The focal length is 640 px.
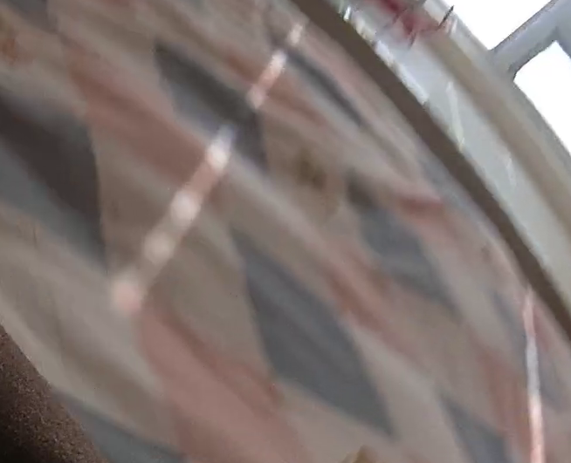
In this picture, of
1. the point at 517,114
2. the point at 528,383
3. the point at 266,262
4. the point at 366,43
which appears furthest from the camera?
the point at 517,114

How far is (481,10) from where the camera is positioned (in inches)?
87.62

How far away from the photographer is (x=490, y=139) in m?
2.238

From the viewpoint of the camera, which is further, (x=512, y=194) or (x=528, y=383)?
(x=512, y=194)

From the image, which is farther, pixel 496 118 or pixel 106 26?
pixel 496 118

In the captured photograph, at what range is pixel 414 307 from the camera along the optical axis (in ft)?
2.620

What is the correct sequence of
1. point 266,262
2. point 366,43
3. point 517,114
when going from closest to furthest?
point 266,262, point 366,43, point 517,114

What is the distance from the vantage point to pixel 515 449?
781 millimetres

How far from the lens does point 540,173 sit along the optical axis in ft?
7.500

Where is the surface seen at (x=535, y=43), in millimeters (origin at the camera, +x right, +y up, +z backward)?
(919, 705, -2196)

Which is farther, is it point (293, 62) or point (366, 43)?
point (366, 43)

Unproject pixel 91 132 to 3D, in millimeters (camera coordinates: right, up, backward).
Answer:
(-166, 90, -556)

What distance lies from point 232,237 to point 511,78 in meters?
2.007

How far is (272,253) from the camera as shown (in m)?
0.644

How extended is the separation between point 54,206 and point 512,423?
2.121ft

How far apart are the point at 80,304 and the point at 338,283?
333 mm

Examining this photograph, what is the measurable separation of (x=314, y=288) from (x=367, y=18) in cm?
163.2

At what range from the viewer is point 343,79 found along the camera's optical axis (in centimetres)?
111.8

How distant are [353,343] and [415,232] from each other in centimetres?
31.9

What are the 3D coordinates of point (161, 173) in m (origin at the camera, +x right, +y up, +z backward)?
(-0.110, 0.054, -0.586)

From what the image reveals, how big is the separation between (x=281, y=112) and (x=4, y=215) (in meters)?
0.483

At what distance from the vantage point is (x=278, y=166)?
2.478 feet

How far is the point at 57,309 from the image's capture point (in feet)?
1.368
